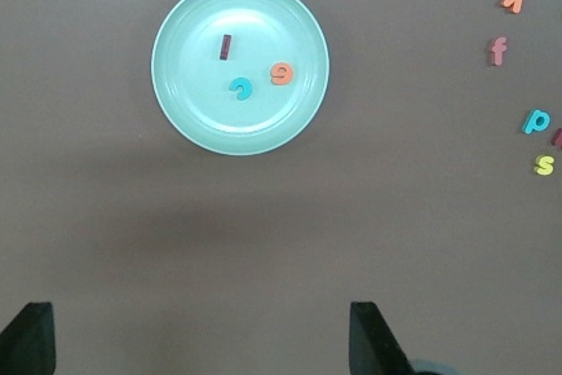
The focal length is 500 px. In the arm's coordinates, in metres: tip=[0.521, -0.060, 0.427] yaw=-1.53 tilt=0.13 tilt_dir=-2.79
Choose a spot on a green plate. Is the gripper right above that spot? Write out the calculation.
Green plate: at (193, 98)
Going straight down, the gripper lands at: (211, 100)
Error right in the image ≈ -0.021 m
Error up in the image ≈ 0.003 m
Image right, in the arm's axes = (cos(yaw), sin(yaw)) = (cos(-1.53), sin(-1.53)) = (0.041, -0.999)
Image up, in the arm's axes = (-sin(yaw), cos(yaw)) = (0.999, 0.041)
Move = error right * image right + error up * image up = -0.021 * (0.041, -0.999) + 0.003 * (0.999, 0.041) = (0.002, 0.021) m
New position = tip + move = (0.521, -0.060) + (0.002, 0.021) = (0.523, -0.039) m
Distance to move = sqrt(0.002^2 + 0.021^2) = 0.021 m
Lined up (within 0.02 m)? 0.021 >= 0.02, so no
